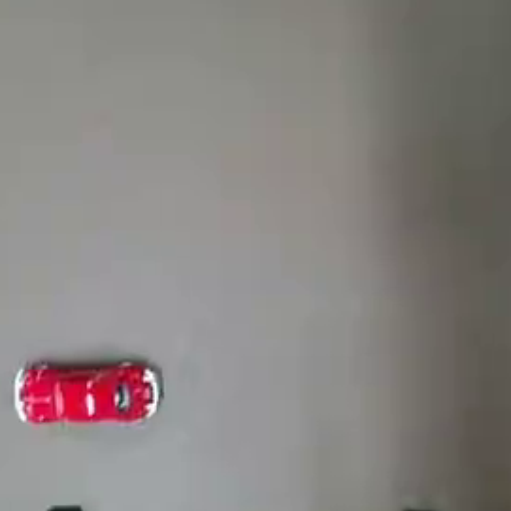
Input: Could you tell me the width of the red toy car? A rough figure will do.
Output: I'd say 42 millimeters.
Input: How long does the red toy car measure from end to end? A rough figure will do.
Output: It's 118 millimeters long.
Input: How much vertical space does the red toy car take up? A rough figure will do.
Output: It's 28 millimeters tall.
